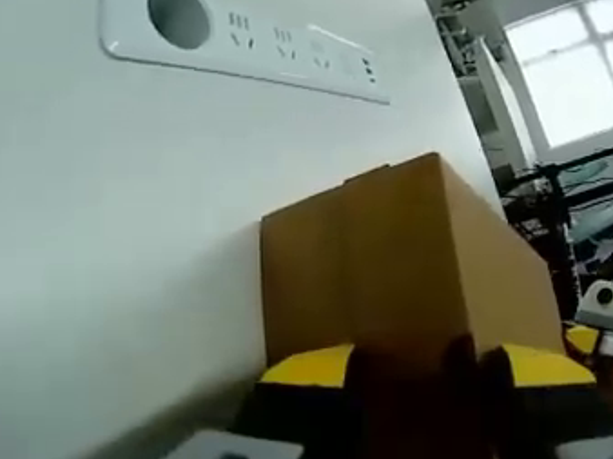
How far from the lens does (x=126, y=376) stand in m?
0.11

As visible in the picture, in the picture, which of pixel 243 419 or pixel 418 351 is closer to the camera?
pixel 243 419

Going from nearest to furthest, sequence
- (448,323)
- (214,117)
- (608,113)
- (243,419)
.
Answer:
(243,419) → (448,323) → (214,117) → (608,113)

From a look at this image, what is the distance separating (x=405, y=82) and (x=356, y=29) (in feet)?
0.34

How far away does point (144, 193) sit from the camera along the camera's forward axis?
0.448ft

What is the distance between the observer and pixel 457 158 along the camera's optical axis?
1.691 feet

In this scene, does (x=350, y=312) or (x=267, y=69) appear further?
(x=267, y=69)

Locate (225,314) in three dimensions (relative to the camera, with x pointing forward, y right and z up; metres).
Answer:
(0.153, -0.034, -0.035)

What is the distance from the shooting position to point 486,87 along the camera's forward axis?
1.86m

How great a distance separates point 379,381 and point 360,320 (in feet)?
0.07

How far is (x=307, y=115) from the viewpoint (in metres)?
0.24

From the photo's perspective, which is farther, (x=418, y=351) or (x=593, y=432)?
(x=418, y=351)

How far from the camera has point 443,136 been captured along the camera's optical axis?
0.48 meters

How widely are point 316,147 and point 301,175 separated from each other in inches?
1.08

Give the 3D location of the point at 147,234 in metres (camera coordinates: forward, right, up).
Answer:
(0.135, -0.060, -0.004)

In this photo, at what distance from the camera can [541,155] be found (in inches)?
163.37

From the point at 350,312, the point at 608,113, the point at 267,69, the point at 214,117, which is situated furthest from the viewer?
the point at 608,113

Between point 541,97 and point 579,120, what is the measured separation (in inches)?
23.66

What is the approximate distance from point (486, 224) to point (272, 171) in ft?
0.36

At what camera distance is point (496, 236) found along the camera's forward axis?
147 mm

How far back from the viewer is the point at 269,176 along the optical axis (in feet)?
0.64

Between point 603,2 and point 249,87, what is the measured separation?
18.142 ft

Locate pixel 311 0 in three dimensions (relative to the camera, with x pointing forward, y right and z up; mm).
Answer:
(272, -7, 182)
